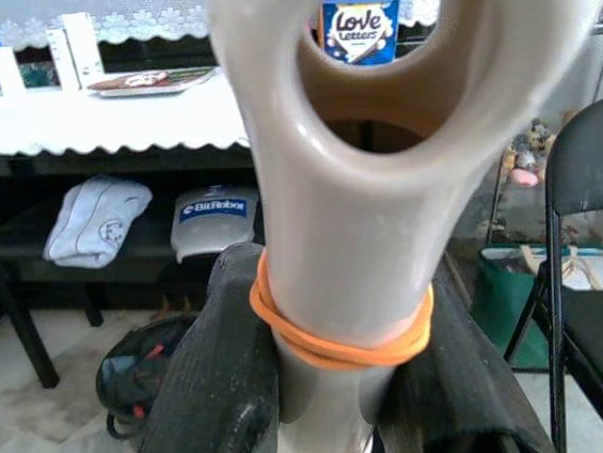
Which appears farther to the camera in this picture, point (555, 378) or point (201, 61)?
point (201, 61)

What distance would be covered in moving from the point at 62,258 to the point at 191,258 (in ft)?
0.883

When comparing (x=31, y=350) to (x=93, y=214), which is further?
(x=31, y=350)

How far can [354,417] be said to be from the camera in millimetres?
72

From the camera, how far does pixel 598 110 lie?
0.705 meters

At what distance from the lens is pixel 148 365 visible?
0.828 m

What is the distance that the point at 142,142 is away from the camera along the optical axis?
0.842 meters

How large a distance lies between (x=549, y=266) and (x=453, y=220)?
0.748 m

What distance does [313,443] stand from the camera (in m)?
0.082

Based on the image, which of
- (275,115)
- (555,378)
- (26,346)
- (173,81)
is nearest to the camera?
(275,115)

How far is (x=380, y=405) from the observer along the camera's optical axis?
73 mm

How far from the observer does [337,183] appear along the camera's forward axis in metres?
0.054

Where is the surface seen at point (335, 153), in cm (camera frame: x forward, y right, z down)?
(5.4, 0.4, -0.9)

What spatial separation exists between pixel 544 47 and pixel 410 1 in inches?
39.75

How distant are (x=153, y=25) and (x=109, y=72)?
0.519 ft

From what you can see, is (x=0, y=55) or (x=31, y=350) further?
(x=31, y=350)

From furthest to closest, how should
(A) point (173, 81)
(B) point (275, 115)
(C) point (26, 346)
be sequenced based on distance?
(C) point (26, 346), (A) point (173, 81), (B) point (275, 115)

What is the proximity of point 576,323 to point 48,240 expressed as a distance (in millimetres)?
986

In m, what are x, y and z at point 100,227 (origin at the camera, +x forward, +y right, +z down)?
(0.877, -0.409, 0.001)

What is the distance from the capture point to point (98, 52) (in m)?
0.947

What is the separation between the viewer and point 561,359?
68.3 centimetres

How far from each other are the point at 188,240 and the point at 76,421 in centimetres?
61.0

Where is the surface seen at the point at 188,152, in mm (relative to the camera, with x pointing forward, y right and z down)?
(848, -221, -145)
